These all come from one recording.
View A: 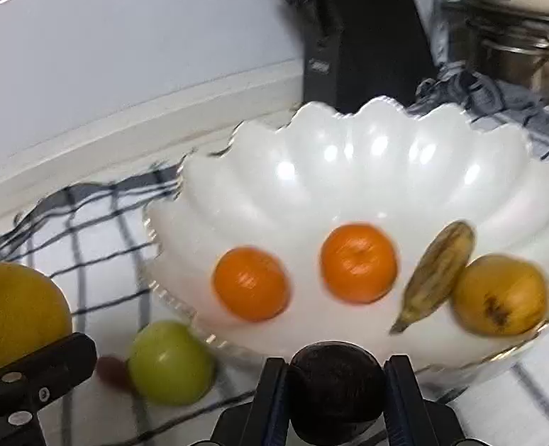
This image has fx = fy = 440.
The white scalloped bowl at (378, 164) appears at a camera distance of 36.3cm.
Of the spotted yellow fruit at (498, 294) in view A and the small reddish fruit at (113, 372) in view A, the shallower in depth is the spotted yellow fruit.
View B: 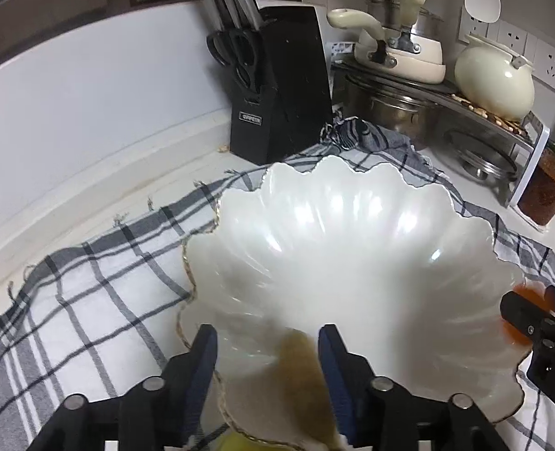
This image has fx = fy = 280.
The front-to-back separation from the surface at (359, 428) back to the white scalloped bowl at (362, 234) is 22.4cm.
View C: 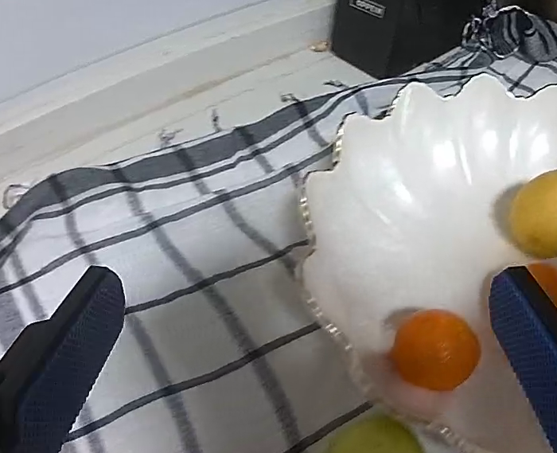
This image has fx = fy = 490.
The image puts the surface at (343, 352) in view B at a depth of 8.9cm.
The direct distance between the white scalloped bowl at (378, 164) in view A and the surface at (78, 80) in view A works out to 36.3cm.
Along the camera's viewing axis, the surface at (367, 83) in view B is 43.1cm out.
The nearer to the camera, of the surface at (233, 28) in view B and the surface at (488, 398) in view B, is the surface at (488, 398) in view B.
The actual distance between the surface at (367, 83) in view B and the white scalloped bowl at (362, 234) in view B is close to 30.7cm.
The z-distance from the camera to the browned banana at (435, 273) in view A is 23.3cm.
